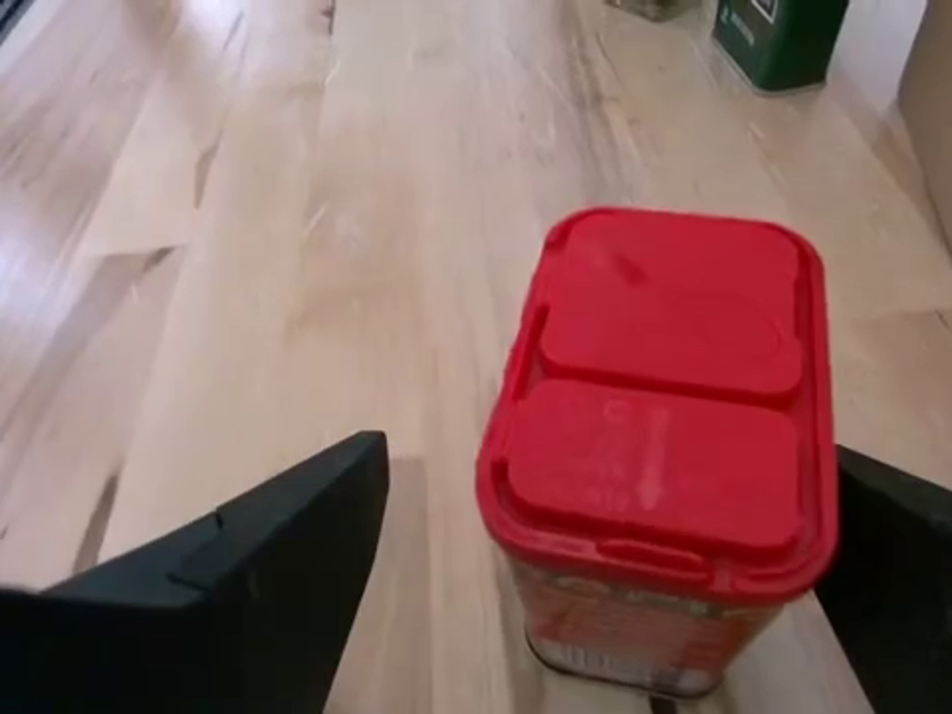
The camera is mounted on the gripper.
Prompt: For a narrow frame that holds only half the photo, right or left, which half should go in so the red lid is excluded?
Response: left

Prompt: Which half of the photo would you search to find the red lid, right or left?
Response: right

